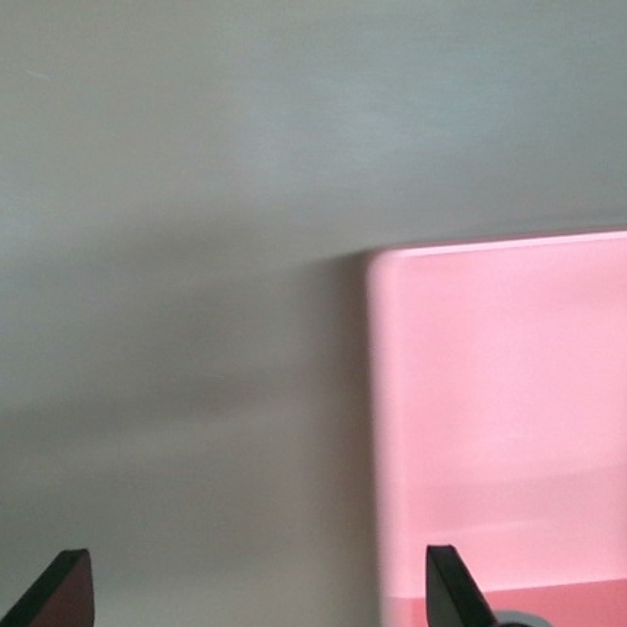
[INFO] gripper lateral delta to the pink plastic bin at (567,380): 219 millimetres to the right.
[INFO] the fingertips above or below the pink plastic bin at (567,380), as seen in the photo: Below.
